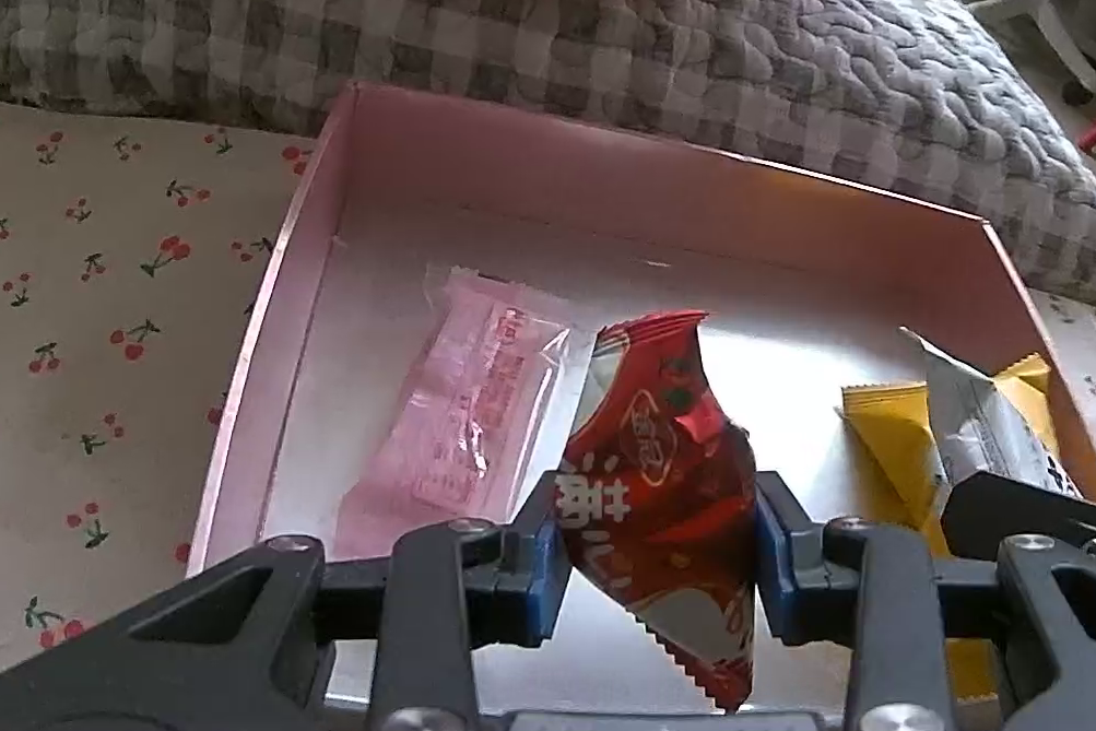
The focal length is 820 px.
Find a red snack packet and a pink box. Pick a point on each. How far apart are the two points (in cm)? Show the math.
Red snack packet: pixel (657, 507), depth ≈ 12.4 cm
Pink box: pixel (809, 271), depth ≈ 32.0 cm
Difference across the image ≈ 7.4 cm
Depth difference = 32.0 - 12.4 = 19.6 cm
Straight-line distance = √(difference across the image² + depth difference²) = √(7.4² + 19.6²) = 21.0 cm
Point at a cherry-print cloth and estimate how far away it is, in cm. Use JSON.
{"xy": [20, 295], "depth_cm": 20.7}
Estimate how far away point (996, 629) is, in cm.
8.9
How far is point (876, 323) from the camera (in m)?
0.316
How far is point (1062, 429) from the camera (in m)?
0.253
